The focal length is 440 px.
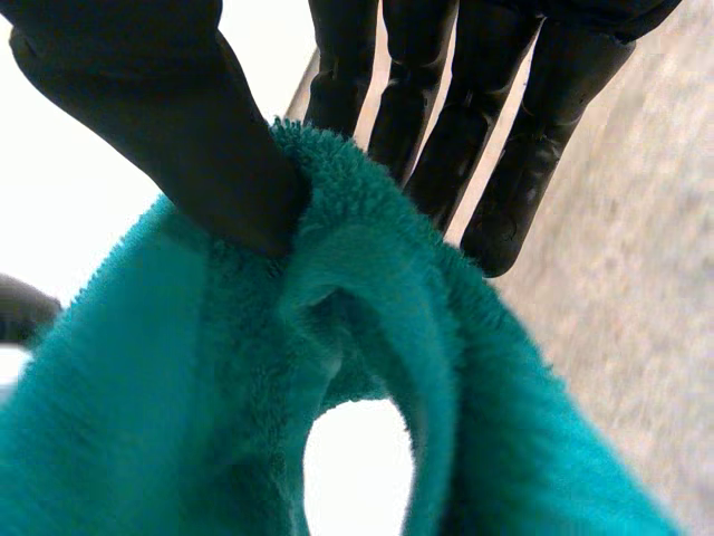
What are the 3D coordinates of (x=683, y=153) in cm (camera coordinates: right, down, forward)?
(42.8, -14.3, 56.4)

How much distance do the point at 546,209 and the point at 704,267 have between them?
20.4cm

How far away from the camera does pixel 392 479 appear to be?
560 mm

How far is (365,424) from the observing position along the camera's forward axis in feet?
2.115

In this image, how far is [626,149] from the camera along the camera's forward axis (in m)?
0.598

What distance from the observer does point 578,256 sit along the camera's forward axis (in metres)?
0.615

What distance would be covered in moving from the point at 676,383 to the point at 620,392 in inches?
2.46

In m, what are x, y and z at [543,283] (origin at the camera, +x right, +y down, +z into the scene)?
(0.277, 0.027, 0.636)

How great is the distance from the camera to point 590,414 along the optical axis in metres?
0.585

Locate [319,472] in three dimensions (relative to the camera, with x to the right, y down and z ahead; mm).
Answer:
(-41, 256, 538)

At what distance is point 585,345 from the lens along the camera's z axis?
59.9 centimetres

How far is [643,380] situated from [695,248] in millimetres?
178

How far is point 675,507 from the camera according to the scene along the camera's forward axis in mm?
527

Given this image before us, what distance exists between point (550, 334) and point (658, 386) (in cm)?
13.9

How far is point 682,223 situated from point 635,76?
8.52 inches

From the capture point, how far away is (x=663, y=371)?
54.8cm

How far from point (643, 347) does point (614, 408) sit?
3.45 inches

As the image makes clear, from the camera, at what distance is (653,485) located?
54.1 cm
